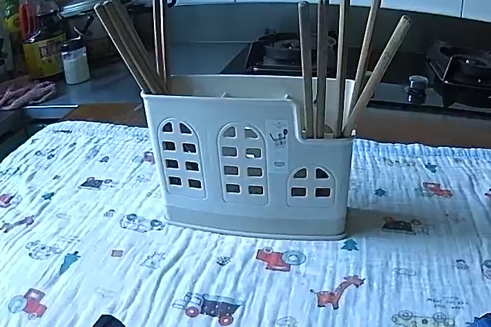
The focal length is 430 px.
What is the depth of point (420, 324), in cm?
32.3
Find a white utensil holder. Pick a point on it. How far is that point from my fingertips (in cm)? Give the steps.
Where the fingertips would meet: at (298, 317), depth ≈ 12.9 cm
White utensil holder: at (237, 164), depth ≈ 38.4 cm
Ahead = object depth - fingertip depth = 38.4 - 12.9 = 25.5 cm
Right of the fingertips ≈ -5.4 cm
Down from the fingertips ≈ -6.9 cm
Straight-line distance = sqrt(ahead^2 + right^2 + down^2) = sqrt(25.5^2 + (-5.4)^2 + (-6.9)^2) = 27.0 cm
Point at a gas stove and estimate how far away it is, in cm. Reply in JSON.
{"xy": [478, 83], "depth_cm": 88.4}
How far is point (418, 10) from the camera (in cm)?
110.0
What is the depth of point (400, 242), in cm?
41.9
